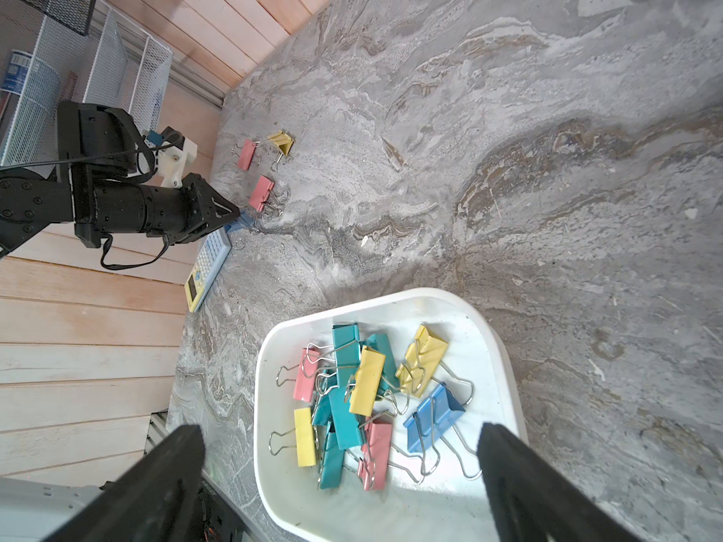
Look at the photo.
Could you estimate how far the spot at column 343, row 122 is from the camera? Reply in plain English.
About 0.406 meters from the camera.
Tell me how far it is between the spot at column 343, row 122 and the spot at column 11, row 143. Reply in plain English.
About 0.502 meters.
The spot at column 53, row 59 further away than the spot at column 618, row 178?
Yes.
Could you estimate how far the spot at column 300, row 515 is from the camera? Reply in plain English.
Estimated at 0.266 meters.
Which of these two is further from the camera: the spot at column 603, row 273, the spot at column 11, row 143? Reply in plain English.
The spot at column 11, row 143, by depth.
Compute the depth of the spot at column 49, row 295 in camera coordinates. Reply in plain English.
Depth: 0.537 meters.
